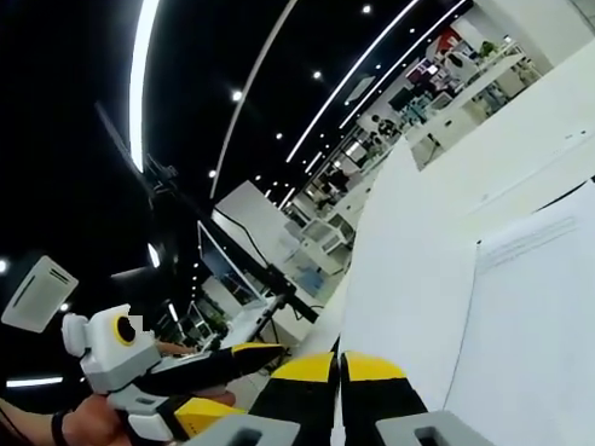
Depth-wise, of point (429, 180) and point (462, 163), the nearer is point (462, 163).
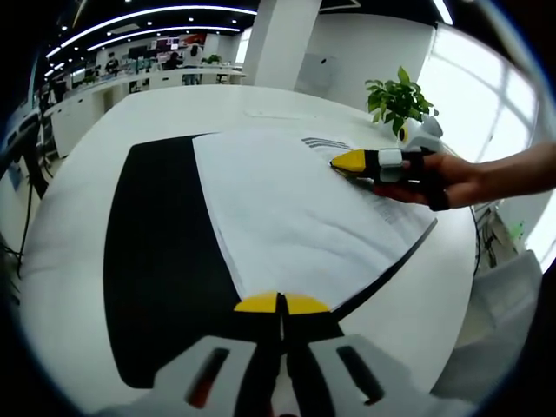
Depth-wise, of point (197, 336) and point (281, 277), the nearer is point (197, 336).
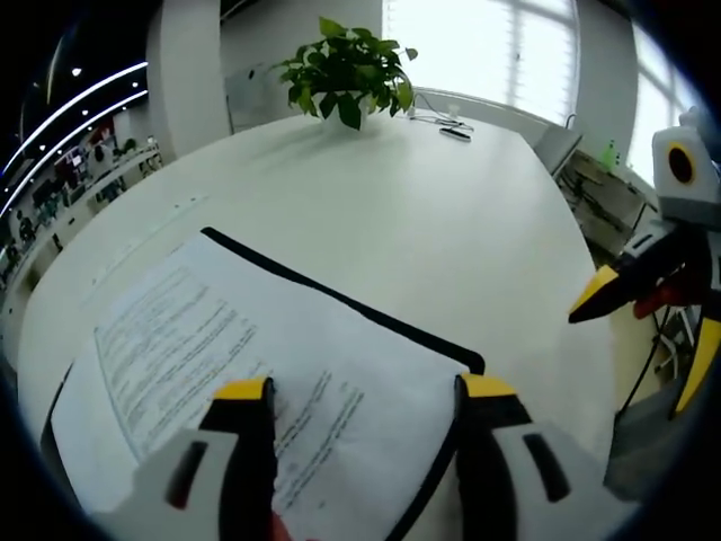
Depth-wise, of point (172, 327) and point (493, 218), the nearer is point (172, 327).
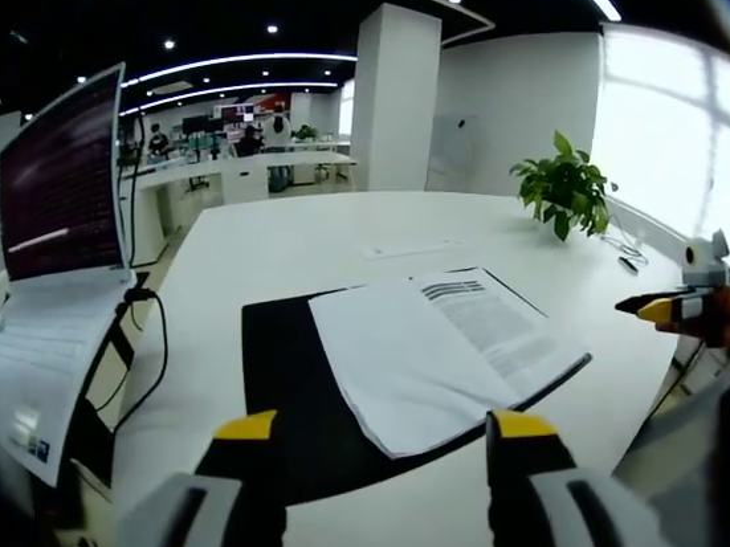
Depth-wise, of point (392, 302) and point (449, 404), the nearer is point (449, 404).
